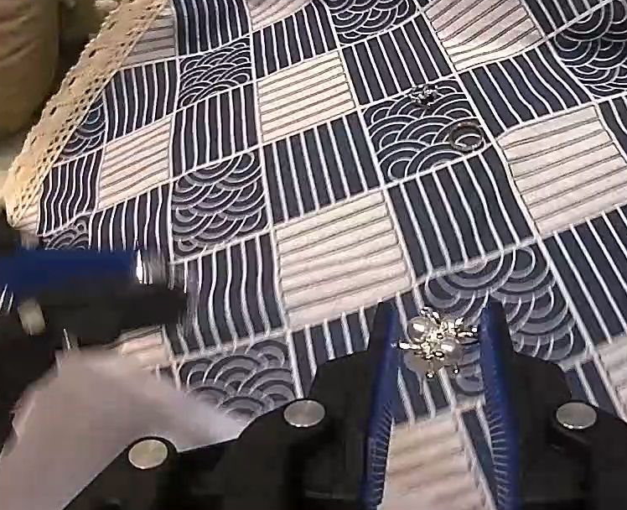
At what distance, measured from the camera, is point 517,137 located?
0.987 ft

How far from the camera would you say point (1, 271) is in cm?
14.0

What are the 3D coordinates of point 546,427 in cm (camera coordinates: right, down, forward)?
(3.7, 3.0, 7.7)

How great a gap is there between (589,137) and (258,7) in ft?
1.09

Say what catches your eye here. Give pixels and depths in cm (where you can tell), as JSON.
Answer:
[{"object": "blue-and-white checked patchwork cloth", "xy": [606, 29], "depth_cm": 28.4}, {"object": "silver pearl-cluster ring", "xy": [436, 340]}]

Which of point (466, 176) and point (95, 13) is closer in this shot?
point (466, 176)

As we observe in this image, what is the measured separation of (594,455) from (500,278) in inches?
8.27

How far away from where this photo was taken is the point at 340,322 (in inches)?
11.27

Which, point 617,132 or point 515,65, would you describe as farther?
point 515,65

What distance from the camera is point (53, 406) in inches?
9.97

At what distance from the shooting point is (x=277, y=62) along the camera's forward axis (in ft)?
1.36

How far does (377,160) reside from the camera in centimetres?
33.1

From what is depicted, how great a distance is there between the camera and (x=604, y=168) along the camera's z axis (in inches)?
10.69

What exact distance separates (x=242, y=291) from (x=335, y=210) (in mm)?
77

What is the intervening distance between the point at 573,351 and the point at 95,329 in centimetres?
21.7

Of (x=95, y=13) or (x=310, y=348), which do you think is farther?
(x=95, y=13)

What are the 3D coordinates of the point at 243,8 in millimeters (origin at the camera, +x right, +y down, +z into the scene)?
(-78, -234, 461)

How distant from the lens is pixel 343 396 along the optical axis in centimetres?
9.2
